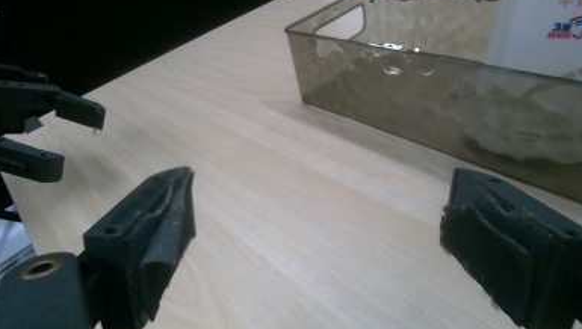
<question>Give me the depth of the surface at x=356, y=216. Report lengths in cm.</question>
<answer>21.9</answer>
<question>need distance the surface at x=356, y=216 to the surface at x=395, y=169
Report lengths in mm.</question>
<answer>52</answer>
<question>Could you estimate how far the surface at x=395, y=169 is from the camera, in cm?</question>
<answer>24.4</answer>
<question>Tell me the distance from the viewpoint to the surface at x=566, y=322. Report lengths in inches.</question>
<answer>2.6</answer>
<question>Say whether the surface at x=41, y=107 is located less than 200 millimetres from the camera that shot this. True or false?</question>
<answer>false</answer>
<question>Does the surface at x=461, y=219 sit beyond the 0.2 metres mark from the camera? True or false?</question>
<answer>false</answer>
